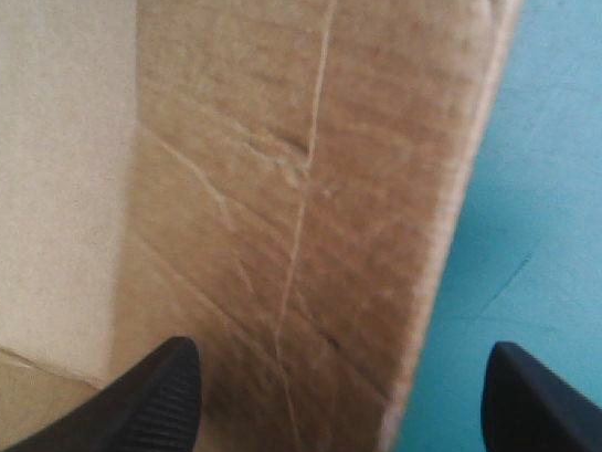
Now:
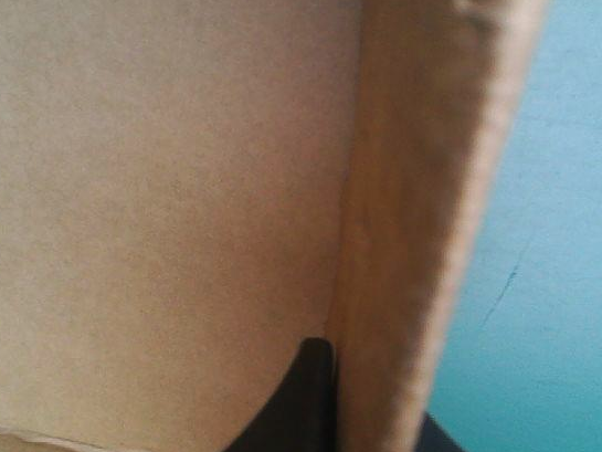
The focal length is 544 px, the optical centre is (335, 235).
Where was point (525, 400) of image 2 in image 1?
hidden
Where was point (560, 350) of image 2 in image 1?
[562, 354]
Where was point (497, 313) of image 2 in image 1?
[500, 301]
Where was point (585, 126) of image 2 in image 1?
out of view
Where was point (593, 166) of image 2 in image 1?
out of view
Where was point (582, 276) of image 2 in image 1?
out of view
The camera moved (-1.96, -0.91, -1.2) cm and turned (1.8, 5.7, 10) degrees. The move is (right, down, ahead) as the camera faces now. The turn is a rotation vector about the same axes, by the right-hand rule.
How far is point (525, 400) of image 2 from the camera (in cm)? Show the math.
Same point in image 1: hidden, so can't triangulate
Depth by eye ~ 21.6 cm
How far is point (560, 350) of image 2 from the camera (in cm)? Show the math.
Same point in image 1: (562, 354)
Lens distortion: small
Without the rotation = (562, 354) rotated by (-1.8, -5.7, -10) degrees = (520, 332)
Parallax in x = 520 - 560 = -40 px
Pixels from centre = 520 - 335 = 185 px
Depth = (focal length * move right - pixels from centre * move ahead) / parallax = (544 * (-1.96) - 185 * (-1.2)) / (-40) = (-1066.24 - (-222)) / (-40) = -844.24 / (-40) = 21.1 cm
